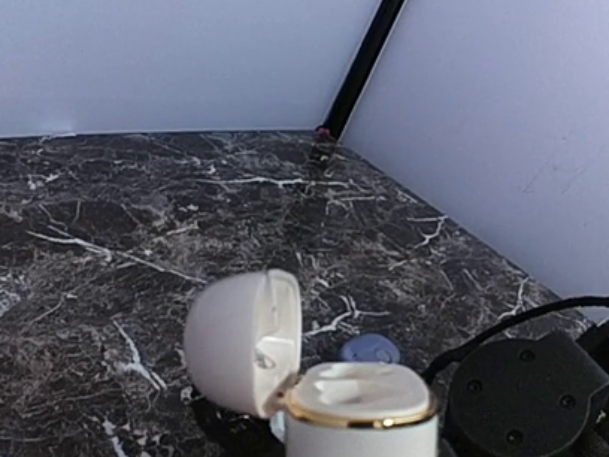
From where the picture was taken, point <161, 393> is about 13.2 in away.
The distance from the camera to point <100, 103> is 24.4 in.
In this photo, of point <551, 150> and point <102, 290>, the more distant one is point <551, 150>.
Relative to the camera, point <117, 257> sits at a depth of 17.1 in.
The depth of point <596, 154> is 29.0 in.
Looking through the camera, point <293, 154> is about 31.8 in away.
